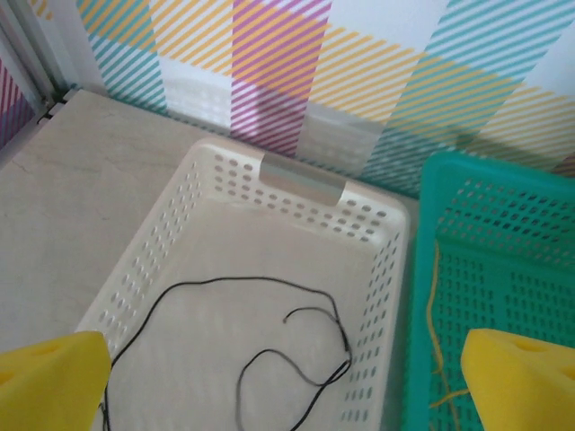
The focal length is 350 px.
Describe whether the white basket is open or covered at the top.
The white basket is open at the top, with no lid on it.

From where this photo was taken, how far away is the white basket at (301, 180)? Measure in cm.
around 32.5 centimeters

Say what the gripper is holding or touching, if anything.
Nothing

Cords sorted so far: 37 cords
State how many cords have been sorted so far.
37 cords

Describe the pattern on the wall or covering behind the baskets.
It has a patchwork of diagonal stripes in yellow, teal and magenta on white.

